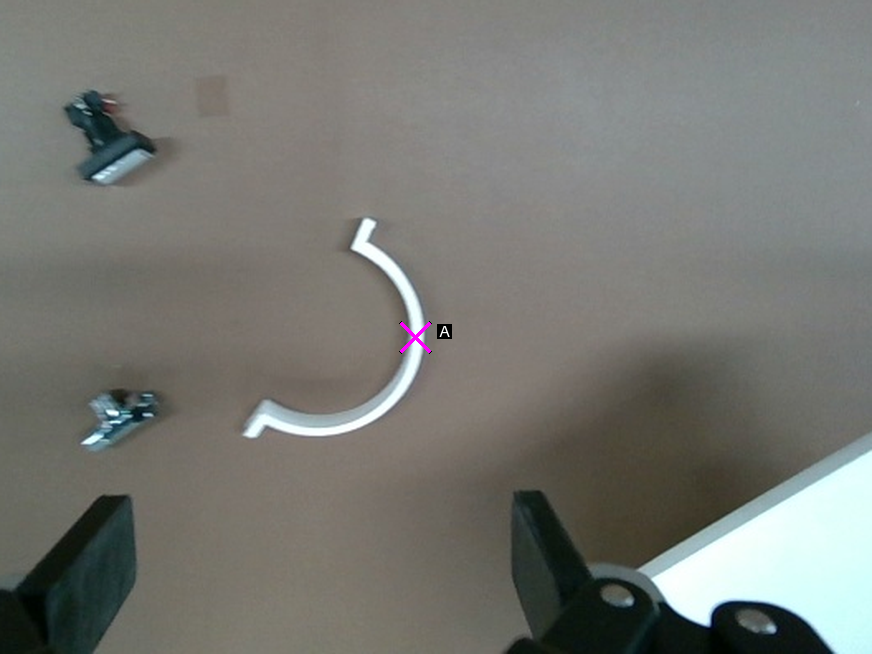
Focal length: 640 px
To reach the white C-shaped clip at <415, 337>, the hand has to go right.
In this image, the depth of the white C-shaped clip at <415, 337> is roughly 0.50 meters.
